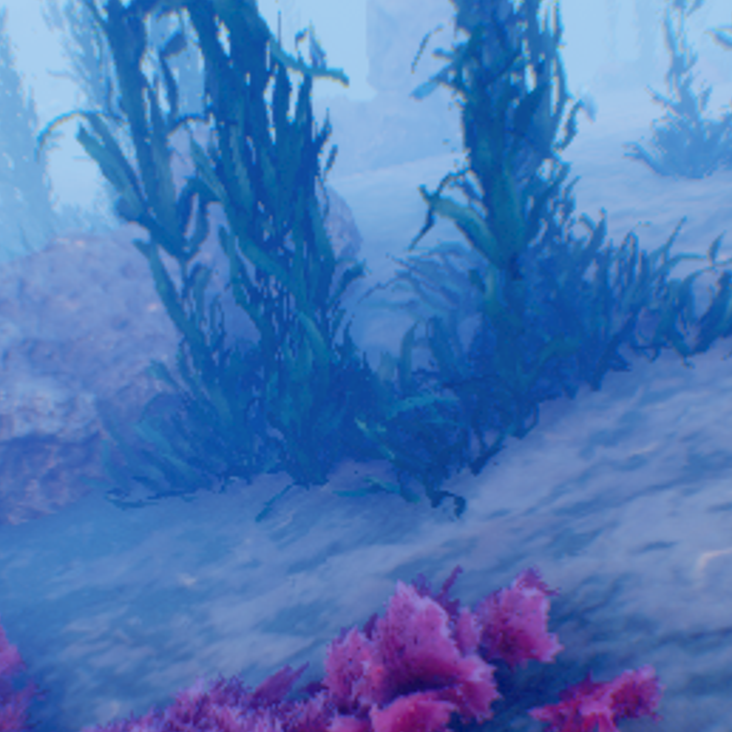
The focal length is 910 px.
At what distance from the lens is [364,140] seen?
24676mm

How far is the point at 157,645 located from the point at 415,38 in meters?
21.9

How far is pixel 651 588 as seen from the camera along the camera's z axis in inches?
177

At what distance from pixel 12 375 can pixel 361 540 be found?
4.81 metres

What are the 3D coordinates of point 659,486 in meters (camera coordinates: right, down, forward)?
(1.75, 0.77, 5.59)

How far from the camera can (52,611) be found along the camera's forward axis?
6902 mm

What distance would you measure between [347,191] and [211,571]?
48.9 ft

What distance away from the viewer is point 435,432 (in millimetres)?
7303

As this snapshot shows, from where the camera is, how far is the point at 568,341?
701cm

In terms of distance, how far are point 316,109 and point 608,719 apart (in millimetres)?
24075

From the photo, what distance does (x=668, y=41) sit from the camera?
14207 mm

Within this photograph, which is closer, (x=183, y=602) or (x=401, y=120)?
(x=183, y=602)

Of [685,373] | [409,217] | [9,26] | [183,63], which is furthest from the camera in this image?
[9,26]

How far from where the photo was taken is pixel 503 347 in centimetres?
706

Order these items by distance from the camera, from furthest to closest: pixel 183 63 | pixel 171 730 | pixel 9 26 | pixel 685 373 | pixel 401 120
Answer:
1. pixel 9 26
2. pixel 401 120
3. pixel 183 63
4. pixel 685 373
5. pixel 171 730

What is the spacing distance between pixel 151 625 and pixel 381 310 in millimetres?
4999

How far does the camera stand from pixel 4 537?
8760 mm

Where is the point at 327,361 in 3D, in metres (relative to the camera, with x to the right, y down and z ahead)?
(-0.34, 0.02, 7.42)

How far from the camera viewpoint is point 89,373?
396 inches

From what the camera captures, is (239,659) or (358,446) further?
(358,446)

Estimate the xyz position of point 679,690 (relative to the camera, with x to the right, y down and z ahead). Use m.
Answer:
(1.24, 1.31, 3.57)

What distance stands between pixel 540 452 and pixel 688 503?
63.7 inches

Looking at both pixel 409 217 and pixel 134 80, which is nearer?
pixel 134 80
